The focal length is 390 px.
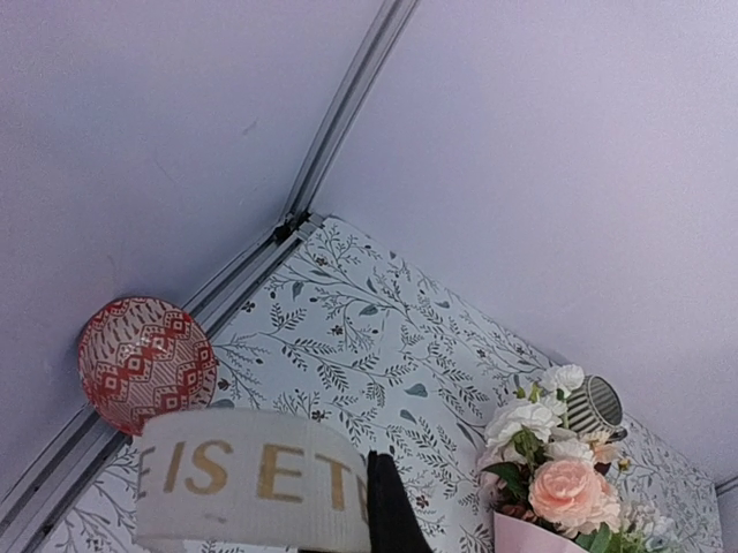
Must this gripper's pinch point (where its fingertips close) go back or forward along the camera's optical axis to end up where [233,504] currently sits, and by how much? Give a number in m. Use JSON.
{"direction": "back", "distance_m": 0.043}

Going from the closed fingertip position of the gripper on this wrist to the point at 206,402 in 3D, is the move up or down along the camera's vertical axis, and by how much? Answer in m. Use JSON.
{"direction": "down", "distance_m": 0.055}

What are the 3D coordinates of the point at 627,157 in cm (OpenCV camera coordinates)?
(33.0, -14.4, 40.5)

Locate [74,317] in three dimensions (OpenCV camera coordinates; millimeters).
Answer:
(-214, 34, 234)

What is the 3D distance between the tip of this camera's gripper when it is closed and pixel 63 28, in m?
0.197

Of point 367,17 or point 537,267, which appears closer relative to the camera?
point 367,17

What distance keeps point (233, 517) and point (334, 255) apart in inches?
19.41

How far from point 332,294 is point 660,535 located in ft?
1.649

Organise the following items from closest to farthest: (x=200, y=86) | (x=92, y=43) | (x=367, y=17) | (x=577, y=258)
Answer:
1. (x=92, y=43)
2. (x=200, y=86)
3. (x=367, y=17)
4. (x=577, y=258)

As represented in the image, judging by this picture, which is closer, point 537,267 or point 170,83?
point 170,83

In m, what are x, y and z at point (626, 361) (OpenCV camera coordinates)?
(0.444, 0.153, 0.556)

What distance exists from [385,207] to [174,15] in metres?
0.430

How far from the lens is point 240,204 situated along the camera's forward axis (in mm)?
420

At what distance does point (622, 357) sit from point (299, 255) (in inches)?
21.56

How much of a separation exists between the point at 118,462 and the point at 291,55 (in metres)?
0.372

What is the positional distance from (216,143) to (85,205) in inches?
5.09

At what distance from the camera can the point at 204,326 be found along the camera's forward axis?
37.9 cm

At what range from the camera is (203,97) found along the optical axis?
0.237 meters

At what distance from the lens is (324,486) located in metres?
0.061

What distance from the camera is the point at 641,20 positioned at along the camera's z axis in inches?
12.21

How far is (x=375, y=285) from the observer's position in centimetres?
53.4

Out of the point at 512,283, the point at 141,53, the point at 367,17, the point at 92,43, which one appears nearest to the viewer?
the point at 92,43

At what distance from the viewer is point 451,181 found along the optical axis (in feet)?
1.679

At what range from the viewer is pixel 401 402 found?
0.424 meters

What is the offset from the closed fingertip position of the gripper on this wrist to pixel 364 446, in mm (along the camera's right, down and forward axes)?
(-1, 123, 273)

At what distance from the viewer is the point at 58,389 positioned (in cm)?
24.6

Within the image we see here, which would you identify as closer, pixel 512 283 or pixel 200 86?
pixel 200 86
